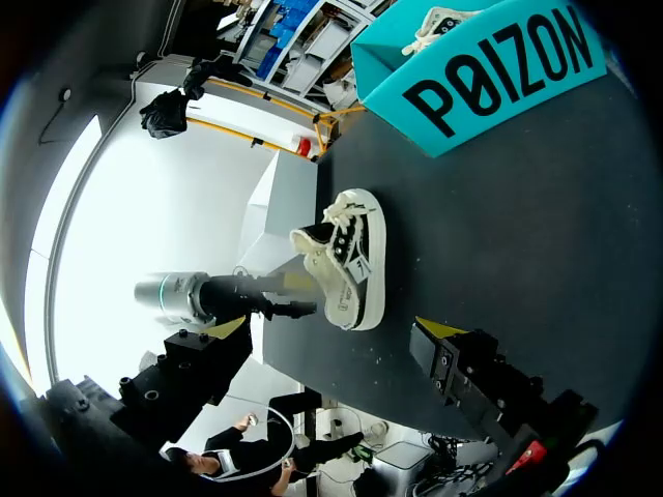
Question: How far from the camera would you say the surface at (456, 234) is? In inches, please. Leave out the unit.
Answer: 10.0

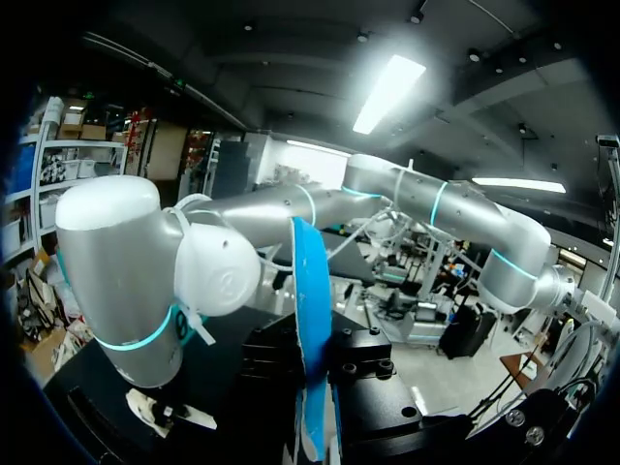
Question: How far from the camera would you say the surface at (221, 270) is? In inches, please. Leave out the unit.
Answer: 6.7

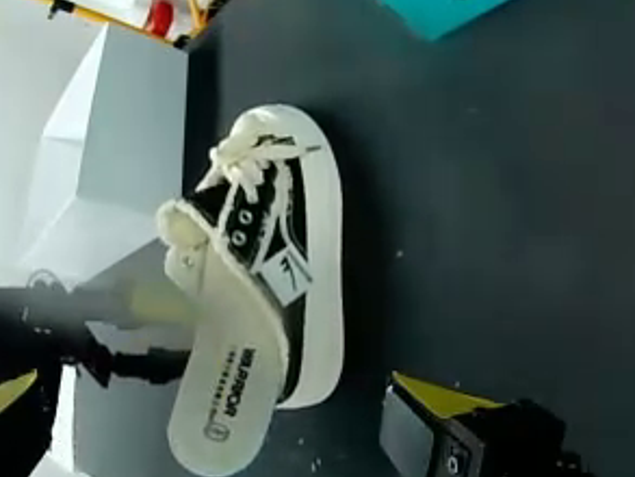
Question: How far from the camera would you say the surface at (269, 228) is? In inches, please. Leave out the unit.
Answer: 12.5

